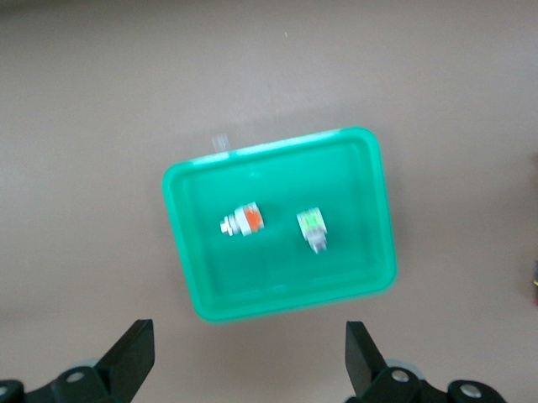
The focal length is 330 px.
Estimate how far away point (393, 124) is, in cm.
49.7
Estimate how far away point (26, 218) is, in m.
0.536
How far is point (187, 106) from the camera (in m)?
0.495
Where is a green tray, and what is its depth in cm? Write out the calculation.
Position in the image: (353, 169)
Edge pixels: (176, 247), (388, 204)
Apparent span = √((388 - 176)² + (247 - 204)²) = 216 px
Actual span ≈ 33.4 cm
Distance = focal length × actual span / apparent span = 330 × 33.4 / 216 = 51.0 cm
